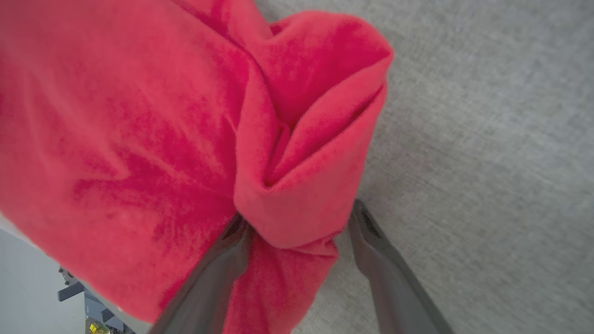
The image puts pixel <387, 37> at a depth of 75 mm.
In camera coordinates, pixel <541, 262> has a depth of 75 mm.
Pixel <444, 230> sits 81 mm from the camera.
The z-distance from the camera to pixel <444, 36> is 72 mm.
